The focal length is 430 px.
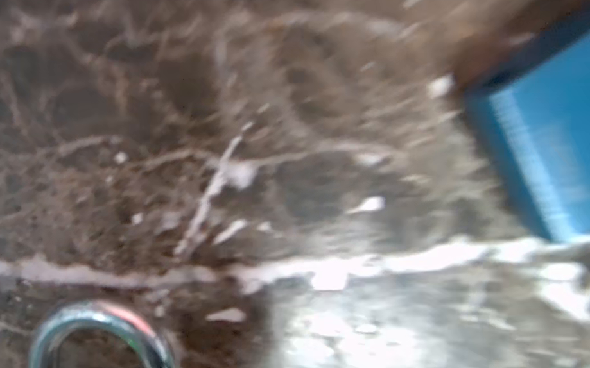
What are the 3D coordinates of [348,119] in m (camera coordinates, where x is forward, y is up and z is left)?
(0.107, 0.015, -0.012)

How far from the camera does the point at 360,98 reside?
4.21 inches

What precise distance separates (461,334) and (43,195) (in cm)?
11.4

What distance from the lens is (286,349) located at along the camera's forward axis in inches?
4.54

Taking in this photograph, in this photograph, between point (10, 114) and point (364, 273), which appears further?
point (364, 273)

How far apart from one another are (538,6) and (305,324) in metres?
0.092

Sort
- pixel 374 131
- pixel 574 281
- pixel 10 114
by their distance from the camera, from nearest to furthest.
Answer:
1. pixel 10 114
2. pixel 374 131
3. pixel 574 281

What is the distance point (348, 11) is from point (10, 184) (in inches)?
3.40

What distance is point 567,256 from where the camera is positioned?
0.129 metres

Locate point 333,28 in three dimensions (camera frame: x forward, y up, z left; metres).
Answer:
(0.102, 0.034, -0.008)

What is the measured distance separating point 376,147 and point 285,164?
0.075 ft

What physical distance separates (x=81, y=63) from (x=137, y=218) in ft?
0.116

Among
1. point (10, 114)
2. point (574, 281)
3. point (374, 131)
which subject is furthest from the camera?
point (574, 281)

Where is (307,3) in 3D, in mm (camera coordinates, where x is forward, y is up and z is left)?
(100, 38, -2)

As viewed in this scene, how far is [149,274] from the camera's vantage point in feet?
0.337

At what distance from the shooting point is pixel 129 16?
0.091m

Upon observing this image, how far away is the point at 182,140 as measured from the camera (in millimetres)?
99

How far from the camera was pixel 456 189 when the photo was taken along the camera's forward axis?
118 millimetres

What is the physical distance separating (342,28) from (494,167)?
0.052 m

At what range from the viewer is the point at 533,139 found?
0.338 ft

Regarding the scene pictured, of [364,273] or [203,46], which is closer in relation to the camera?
[203,46]

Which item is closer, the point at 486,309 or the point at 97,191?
the point at 97,191

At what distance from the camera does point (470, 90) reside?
0.110 metres
